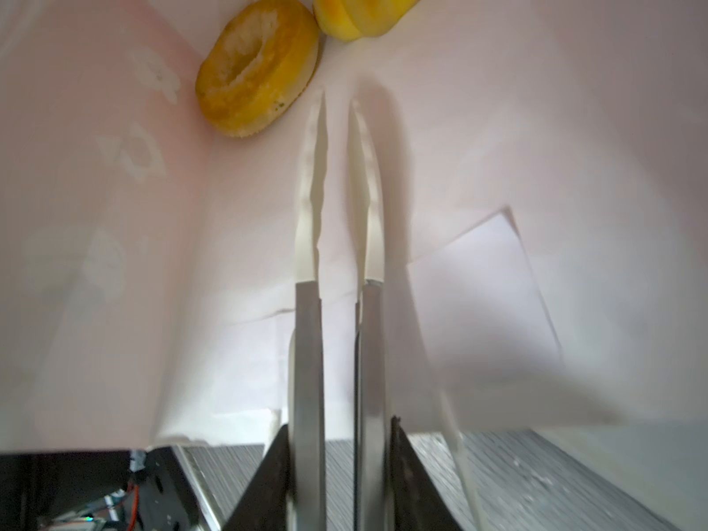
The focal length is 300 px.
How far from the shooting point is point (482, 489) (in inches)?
5.51

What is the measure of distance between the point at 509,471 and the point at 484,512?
2.2 cm

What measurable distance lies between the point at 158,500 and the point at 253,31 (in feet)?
1.091

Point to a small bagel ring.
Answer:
(275, 98)

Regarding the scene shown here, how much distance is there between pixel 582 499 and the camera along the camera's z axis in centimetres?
12.4

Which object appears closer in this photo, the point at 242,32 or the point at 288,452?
the point at 288,452

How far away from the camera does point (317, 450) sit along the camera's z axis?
0.076m

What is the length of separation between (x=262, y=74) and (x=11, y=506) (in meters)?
0.293

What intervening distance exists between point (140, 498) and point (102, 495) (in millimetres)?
29

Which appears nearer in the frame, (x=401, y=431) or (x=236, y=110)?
(x=401, y=431)

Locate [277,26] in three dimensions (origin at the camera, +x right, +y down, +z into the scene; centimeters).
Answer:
(-4.4, -12.7, 16.8)

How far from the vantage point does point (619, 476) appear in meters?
0.119

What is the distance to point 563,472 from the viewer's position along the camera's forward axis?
12.8cm

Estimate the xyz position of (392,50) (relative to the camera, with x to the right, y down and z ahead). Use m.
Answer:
(0.019, -0.103, 0.154)

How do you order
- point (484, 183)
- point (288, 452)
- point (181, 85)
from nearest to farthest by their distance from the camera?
point (288, 452) < point (484, 183) < point (181, 85)

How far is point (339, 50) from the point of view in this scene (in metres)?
0.178

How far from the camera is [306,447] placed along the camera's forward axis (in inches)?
2.96

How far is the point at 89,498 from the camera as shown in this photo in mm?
226
